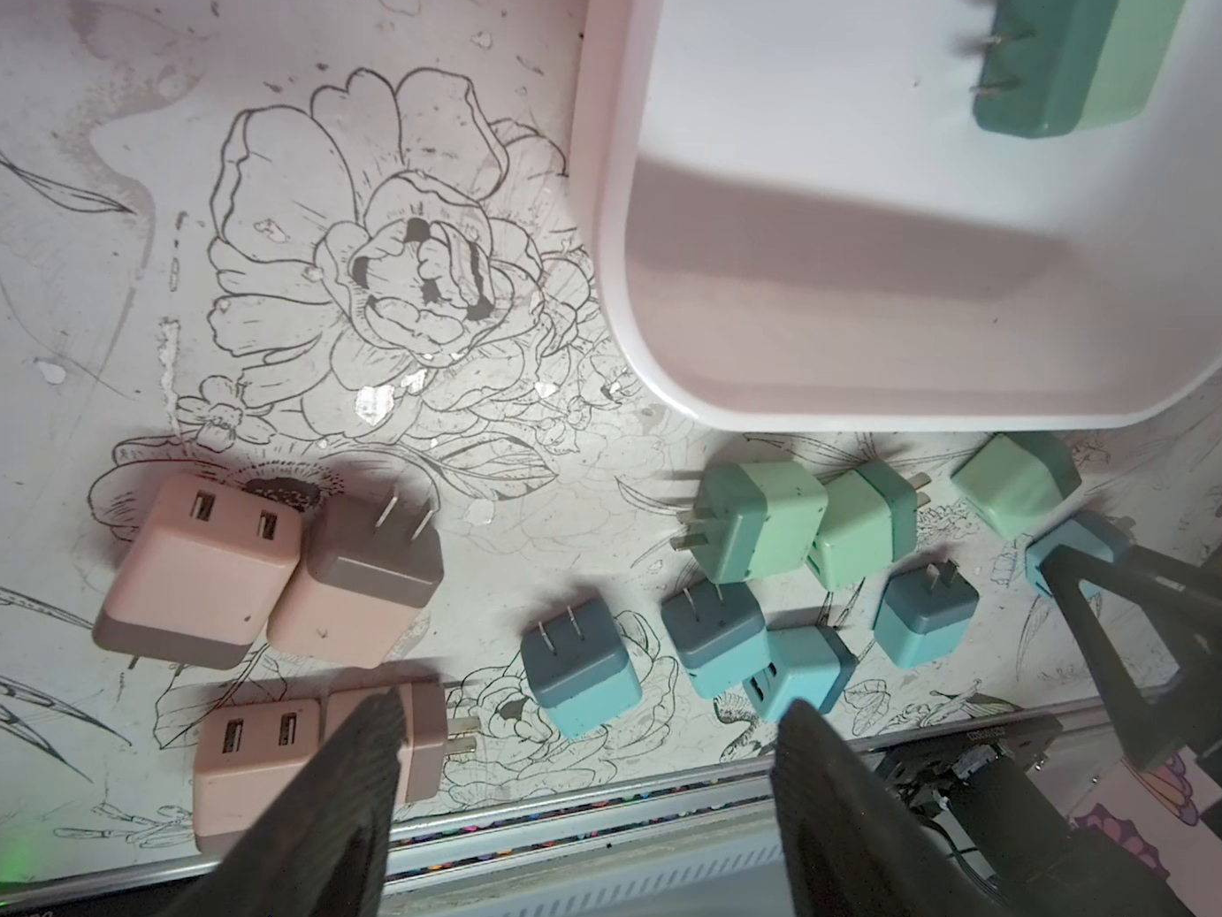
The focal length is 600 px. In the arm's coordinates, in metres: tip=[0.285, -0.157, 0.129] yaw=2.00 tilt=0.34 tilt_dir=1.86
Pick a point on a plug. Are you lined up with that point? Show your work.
Plug: pixel (216, 551)
Where the gripper would land: (470, 380)
Error right in the image ≈ -0.077 m
Error up in the image ≈ -0.025 m
Image right, in the arm's axes = (cos(yaw), sin(yaw)) = (cos(2.00), sin(2.00)) = (-0.416, 0.909)
Image up, in the arm's axes = (-sin(yaw), cos(yaw)) = (-0.909, -0.416)
Move = error right × image right + error up × image up = -0.077 × (-0.416, 0.909) + (-0.025) × (-0.909, -0.416) = (0.055, -0.060) m
Target = tip + move = (0.285, -0.157) + (0.055, -0.060) = (0.340, -0.217) m
Distance to move = √(0.055² + (-0.060)²) = 0.081 m
Lined up (within 0.02 m)? 0.081 ≥ 0.02, so no
